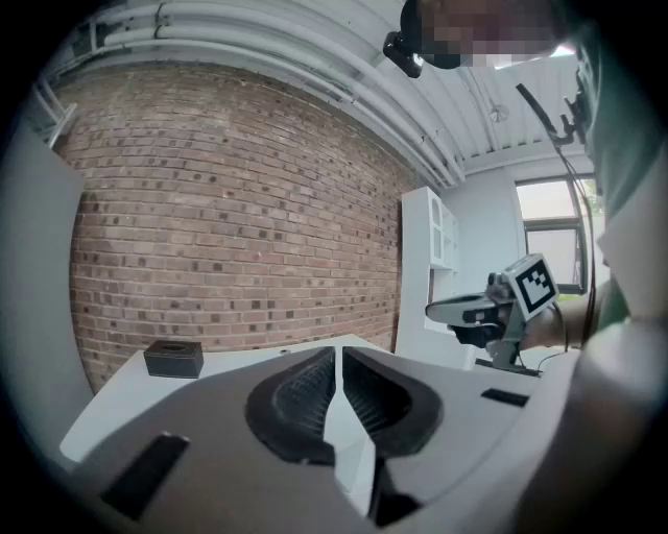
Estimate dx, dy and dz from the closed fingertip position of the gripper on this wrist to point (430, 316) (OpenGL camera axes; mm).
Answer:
(146, -28, -119)

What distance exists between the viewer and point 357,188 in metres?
1.097

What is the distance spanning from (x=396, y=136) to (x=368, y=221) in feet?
3.437

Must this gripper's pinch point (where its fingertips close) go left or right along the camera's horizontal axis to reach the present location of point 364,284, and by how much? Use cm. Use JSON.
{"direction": "right", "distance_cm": 19.8}

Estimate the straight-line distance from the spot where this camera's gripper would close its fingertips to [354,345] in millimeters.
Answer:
846

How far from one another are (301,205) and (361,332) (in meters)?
0.967

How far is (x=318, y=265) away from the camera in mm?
921

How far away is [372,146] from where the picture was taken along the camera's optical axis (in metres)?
1.215

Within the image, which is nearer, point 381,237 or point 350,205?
point 350,205

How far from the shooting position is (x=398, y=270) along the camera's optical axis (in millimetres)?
1375

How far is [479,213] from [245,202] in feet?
8.711

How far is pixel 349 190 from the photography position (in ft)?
3.444

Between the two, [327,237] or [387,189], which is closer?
[327,237]

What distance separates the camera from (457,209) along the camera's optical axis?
6.266 feet

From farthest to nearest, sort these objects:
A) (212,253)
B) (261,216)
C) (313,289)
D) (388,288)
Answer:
(388,288) > (313,289) > (261,216) > (212,253)

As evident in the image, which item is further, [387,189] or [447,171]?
[447,171]

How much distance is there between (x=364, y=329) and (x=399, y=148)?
1927 mm

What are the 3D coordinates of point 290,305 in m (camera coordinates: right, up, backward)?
(-0.249, -0.207, -0.822)

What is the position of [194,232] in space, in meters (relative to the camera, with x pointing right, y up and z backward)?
(-0.635, 0.157, -0.556)

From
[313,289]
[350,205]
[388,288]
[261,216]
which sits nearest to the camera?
[261,216]

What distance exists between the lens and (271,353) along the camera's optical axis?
2.260ft

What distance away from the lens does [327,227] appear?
3.120 feet

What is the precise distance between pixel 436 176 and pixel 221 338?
2788mm

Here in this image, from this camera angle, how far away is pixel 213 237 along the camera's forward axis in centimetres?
60.7

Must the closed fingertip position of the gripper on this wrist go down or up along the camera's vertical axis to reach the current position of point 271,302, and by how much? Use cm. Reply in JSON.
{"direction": "down", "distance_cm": 13.2}

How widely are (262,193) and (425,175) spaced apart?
7.137 feet

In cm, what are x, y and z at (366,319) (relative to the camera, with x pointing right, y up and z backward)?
(23.1, -40.3, -115.6)
